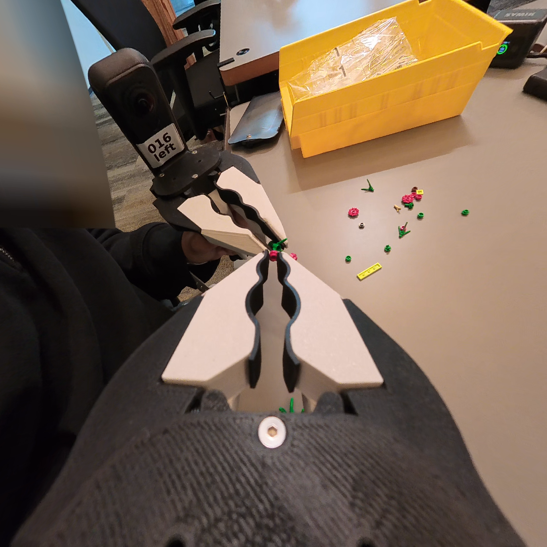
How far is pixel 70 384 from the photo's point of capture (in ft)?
0.654

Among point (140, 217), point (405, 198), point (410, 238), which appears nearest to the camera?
point (410, 238)

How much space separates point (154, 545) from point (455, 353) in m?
0.283

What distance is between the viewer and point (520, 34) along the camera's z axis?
0.371 metres

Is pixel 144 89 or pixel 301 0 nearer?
pixel 144 89

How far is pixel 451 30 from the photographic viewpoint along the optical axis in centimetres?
37.3

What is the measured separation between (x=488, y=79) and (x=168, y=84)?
3.715 ft

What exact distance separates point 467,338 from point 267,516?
0.280m

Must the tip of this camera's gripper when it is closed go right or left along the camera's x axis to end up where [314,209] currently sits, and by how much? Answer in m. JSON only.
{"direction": "right", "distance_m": 0.066}

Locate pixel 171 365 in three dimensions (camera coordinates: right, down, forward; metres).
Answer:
(-0.030, 0.027, 0.068)

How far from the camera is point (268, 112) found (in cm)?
50.5

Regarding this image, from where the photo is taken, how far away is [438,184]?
330mm

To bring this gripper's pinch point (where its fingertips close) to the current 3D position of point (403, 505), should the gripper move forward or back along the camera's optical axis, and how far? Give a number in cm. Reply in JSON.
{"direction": "back", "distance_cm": 11.2}

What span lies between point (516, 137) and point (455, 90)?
11.1 centimetres

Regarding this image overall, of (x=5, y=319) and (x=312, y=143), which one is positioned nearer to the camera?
(x=5, y=319)

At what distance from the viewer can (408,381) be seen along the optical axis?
6.4 cm

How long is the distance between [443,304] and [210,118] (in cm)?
102.5

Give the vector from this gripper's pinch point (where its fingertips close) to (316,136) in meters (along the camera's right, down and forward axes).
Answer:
(0.073, -0.218, 0.235)

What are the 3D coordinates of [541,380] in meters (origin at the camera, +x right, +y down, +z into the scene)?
(0.240, 0.096, 0.206)

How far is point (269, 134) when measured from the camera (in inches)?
18.00

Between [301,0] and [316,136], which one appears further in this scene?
[301,0]

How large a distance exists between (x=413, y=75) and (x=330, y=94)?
0.115 meters

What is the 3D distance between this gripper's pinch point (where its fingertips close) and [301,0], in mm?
929

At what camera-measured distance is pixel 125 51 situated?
6.33 inches

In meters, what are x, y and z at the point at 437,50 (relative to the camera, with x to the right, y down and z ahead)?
(0.291, -0.397, 0.409)

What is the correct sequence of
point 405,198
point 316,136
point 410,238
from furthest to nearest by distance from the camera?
point 316,136 → point 405,198 → point 410,238

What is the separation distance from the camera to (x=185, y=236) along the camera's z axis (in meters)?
0.279
